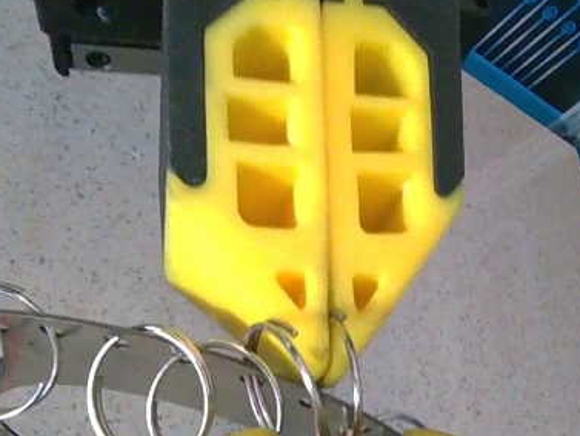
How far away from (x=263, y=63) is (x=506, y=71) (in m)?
0.797

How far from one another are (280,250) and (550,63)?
2.707ft

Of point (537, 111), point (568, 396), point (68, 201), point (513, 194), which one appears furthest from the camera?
point (537, 111)

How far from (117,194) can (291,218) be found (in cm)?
28.3

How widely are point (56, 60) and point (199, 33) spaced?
0.207 ft

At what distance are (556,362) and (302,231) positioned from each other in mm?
517

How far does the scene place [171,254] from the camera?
0.102m

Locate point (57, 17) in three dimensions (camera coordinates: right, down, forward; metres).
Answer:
(-0.048, -0.041, 0.129)

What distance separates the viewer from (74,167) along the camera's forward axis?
1.170 feet

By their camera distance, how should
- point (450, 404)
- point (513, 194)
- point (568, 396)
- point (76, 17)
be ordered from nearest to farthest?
1. point (76, 17)
2. point (450, 404)
3. point (568, 396)
4. point (513, 194)

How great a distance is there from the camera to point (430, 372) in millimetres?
436

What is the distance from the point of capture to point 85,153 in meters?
0.365

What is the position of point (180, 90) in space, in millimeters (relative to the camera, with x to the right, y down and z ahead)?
(-17, -20, 97)

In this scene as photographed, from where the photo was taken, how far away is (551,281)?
1.967 ft

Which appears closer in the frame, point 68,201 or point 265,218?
point 265,218

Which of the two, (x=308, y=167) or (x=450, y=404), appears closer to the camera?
(x=308, y=167)

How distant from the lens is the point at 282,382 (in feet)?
0.338

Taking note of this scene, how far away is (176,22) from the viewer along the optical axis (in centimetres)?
9.9

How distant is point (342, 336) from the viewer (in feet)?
0.313

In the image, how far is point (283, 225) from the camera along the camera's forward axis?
4.01 inches

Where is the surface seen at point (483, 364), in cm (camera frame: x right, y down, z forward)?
(15.7, 11.8, 47.5)
